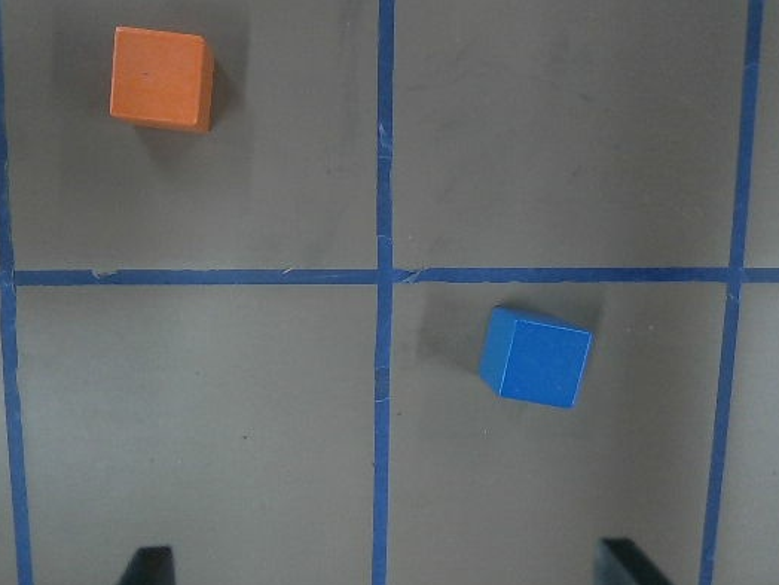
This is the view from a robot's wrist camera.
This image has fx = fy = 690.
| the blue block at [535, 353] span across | 6.4 centimeters |
